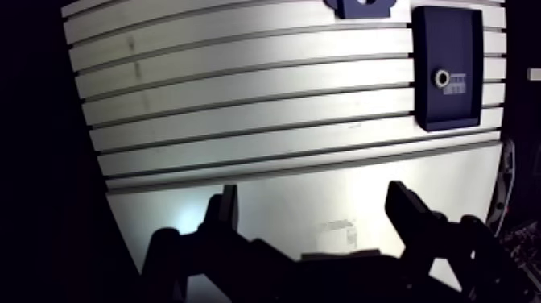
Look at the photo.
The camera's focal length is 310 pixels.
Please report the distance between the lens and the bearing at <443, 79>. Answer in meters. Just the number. 0.446
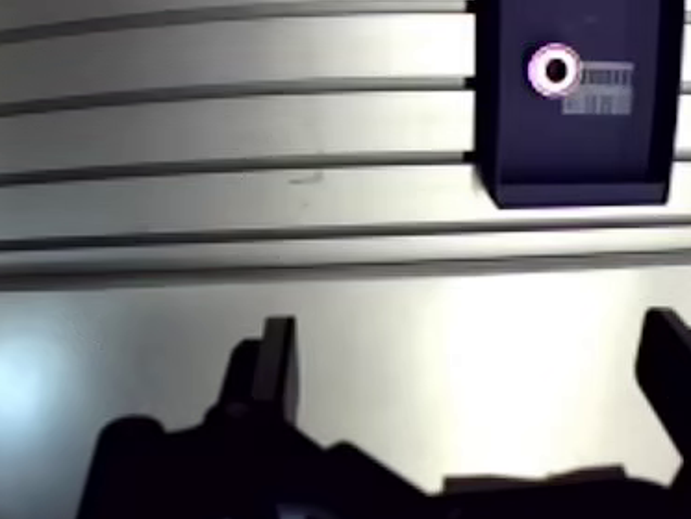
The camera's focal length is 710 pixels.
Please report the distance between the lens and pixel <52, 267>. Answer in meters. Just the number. 0.485
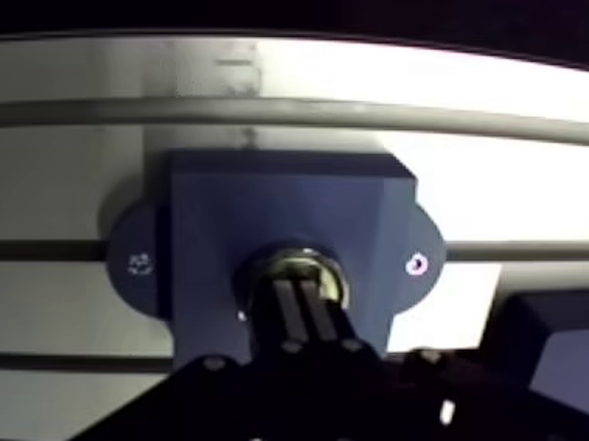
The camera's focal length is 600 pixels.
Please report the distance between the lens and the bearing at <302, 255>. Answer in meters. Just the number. 0.181
